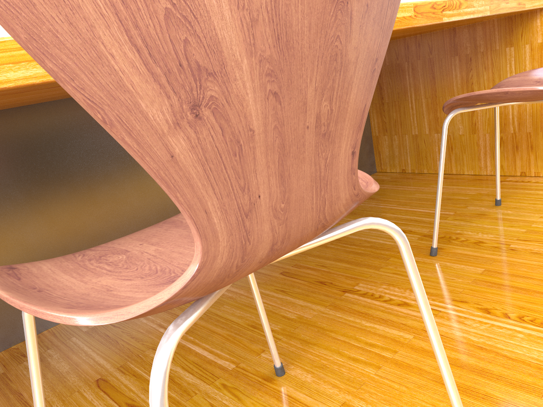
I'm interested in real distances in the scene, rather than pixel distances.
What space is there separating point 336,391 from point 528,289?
19.0 inches

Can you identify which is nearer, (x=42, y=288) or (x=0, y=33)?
(x=42, y=288)

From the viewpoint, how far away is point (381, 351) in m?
0.87

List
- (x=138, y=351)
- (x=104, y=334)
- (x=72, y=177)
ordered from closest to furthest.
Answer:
(x=138, y=351), (x=104, y=334), (x=72, y=177)

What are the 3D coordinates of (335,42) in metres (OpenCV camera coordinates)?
(0.05, -0.12, 0.37)

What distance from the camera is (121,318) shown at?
310 millimetres

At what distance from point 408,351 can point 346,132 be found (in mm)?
582

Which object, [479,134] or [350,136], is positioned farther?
[479,134]

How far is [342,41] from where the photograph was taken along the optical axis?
371 mm

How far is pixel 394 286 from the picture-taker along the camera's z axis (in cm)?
109

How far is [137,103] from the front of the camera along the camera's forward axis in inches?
10.6

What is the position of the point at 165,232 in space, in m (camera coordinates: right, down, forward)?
(-0.13, 0.03, 0.55)

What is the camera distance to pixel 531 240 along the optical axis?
1185 mm

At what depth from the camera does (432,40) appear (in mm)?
1770

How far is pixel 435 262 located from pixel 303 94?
0.93 m

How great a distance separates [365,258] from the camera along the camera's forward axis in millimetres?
1273

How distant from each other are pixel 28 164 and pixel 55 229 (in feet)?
0.58

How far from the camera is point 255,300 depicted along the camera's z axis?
777mm

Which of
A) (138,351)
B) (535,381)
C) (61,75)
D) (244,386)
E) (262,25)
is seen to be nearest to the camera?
(61,75)

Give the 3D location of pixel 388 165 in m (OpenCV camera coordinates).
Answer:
(0.52, -0.17, 2.09)

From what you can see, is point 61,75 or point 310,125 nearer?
point 61,75

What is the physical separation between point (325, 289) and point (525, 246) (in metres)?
0.51

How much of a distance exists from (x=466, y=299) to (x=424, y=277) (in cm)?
14
